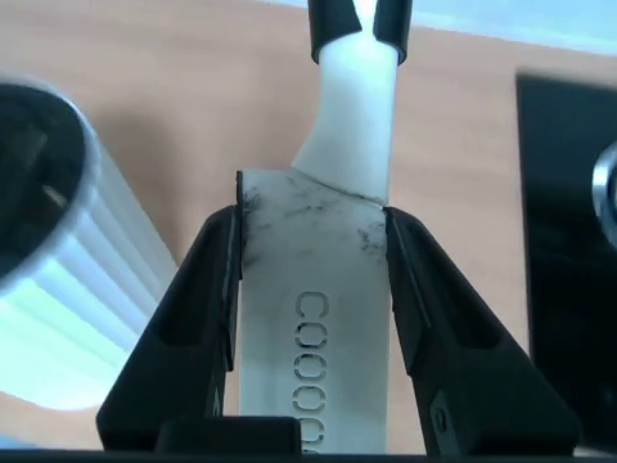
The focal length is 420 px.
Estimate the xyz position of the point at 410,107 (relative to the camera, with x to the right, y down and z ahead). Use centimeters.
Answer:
(13.3, -16.4, 56.2)

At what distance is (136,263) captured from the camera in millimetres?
274

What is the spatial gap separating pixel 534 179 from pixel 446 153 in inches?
4.04

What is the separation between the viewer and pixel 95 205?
0.22 m

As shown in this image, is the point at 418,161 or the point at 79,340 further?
the point at 418,161

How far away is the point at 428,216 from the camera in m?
0.47

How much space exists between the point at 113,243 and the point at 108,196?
30 mm

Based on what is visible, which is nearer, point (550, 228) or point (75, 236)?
point (75, 236)

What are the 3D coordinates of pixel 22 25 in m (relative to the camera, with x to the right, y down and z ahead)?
(-0.443, -0.319, 0.613)

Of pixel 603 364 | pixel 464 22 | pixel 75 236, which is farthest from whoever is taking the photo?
pixel 464 22

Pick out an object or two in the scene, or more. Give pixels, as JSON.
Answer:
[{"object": "spatula", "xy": [315, 320]}]

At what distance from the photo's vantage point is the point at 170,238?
43.2 cm

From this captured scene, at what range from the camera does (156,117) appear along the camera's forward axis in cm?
52.6

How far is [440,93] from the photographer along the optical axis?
58.0 cm

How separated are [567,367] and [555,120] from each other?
31.8 centimetres

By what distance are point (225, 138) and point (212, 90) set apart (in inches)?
3.62

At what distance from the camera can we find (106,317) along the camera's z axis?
0.852 feet

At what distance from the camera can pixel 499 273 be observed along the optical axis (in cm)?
44.1
